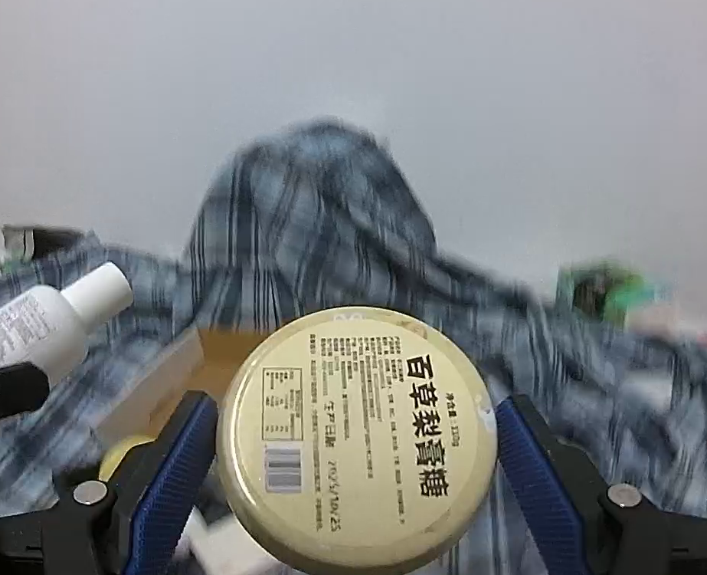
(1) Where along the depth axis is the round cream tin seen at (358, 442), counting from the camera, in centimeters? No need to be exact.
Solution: 10 cm from the camera.
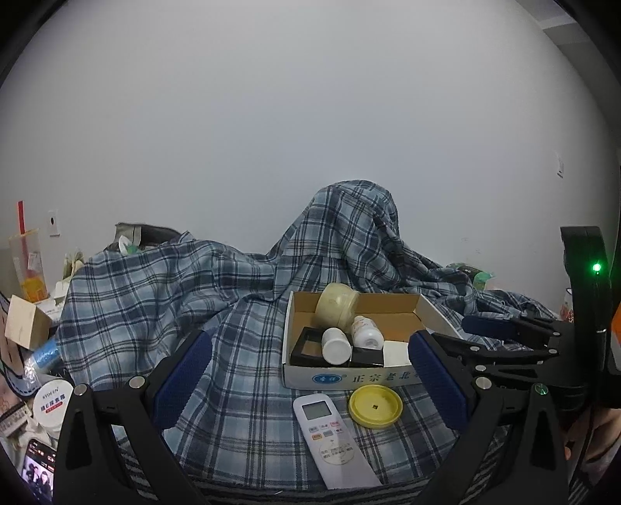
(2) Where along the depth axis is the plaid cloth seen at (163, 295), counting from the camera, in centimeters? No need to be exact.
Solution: 32 cm from the camera.
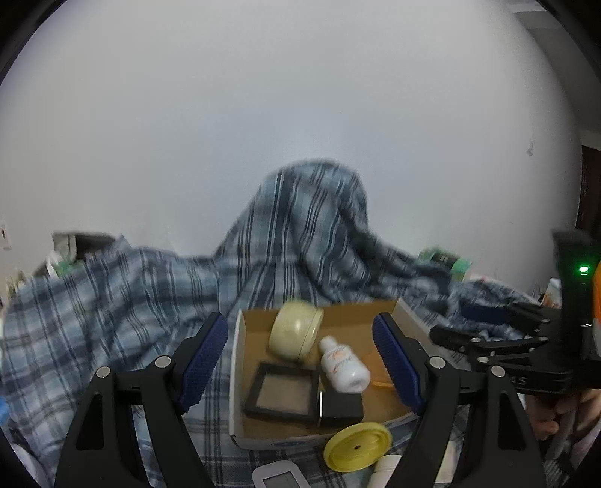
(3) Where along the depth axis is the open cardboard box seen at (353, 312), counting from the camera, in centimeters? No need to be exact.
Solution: 33 cm from the camera.
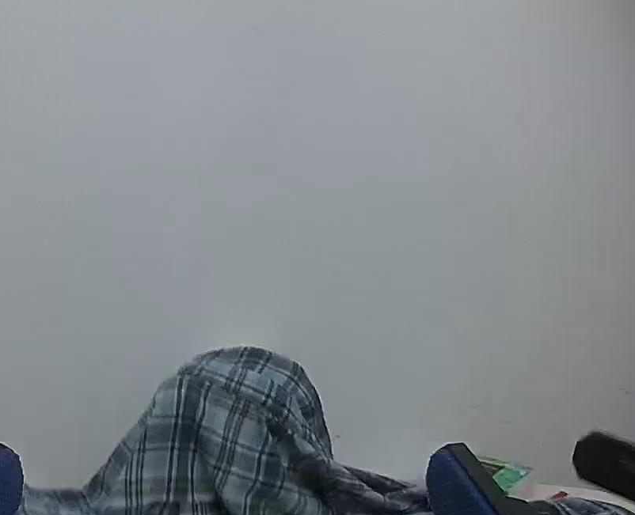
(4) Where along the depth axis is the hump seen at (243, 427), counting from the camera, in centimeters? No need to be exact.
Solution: 46 cm from the camera.
